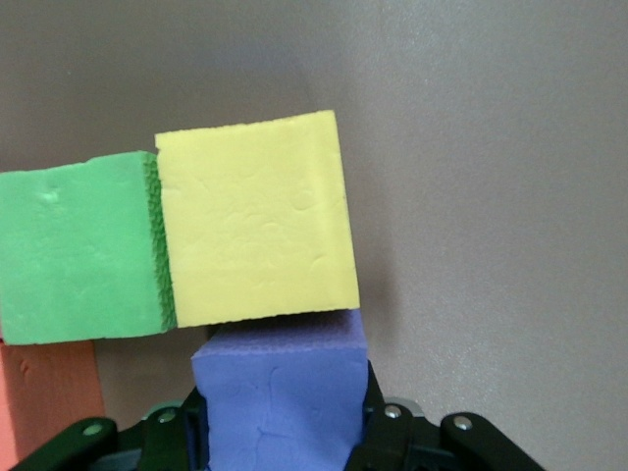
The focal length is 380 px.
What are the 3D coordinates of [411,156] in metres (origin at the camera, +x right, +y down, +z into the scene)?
(0.045, -0.038, 0.177)

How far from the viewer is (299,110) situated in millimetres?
181

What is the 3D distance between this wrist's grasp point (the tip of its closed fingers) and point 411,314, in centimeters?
6.2

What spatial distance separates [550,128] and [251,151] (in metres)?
0.14

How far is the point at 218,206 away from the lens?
0.12 metres

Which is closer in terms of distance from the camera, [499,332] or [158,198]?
[158,198]

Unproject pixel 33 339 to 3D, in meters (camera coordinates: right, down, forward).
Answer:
(-0.097, 0.035, 0.129)

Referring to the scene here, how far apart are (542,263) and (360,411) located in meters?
0.11

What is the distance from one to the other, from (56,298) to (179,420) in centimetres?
6.0

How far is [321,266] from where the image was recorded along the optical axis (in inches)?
4.71

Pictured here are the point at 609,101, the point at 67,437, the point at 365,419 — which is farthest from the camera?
the point at 609,101

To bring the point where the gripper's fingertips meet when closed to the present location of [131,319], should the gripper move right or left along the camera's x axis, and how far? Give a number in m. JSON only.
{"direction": "left", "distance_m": 0.050}

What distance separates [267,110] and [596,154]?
0.500 feet

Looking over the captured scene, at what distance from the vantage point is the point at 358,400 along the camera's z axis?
0.400 ft

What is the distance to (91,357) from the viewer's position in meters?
0.19

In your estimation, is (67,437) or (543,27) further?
(543,27)

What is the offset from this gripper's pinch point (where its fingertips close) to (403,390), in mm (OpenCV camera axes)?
(53, 13, 16)

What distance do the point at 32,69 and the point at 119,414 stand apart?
0.18 m

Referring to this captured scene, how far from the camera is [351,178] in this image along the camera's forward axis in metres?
0.18

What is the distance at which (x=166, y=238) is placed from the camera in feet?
0.41

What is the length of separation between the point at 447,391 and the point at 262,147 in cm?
14.1

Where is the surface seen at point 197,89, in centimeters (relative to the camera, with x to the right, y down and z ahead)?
(-5.8, -7.2, 18.5)

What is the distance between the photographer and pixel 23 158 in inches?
7.62

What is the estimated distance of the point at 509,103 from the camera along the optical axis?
173 mm

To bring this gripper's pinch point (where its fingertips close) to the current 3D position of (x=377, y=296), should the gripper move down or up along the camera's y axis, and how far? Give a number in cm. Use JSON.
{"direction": "up", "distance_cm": 3.1}

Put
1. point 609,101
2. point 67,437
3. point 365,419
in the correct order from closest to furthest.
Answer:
point 67,437
point 365,419
point 609,101

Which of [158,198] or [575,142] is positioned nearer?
[158,198]
